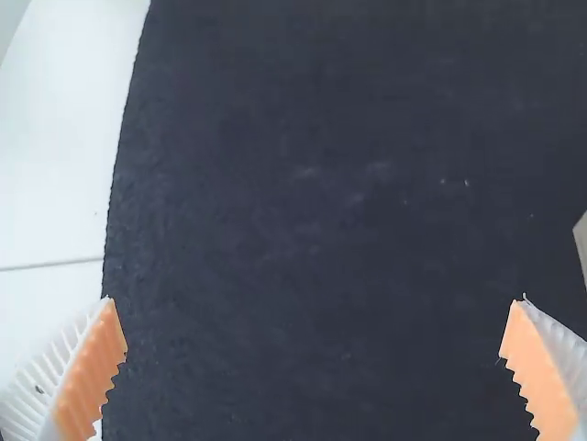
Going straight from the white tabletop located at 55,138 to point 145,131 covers 122 millimeters.
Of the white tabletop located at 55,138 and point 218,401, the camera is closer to point 218,401.
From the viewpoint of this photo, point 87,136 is 466 millimeters away.
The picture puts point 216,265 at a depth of 388 millimeters.
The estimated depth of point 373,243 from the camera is 382 millimeters.
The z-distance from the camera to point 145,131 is 451 millimeters.
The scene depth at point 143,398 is 350 millimeters.
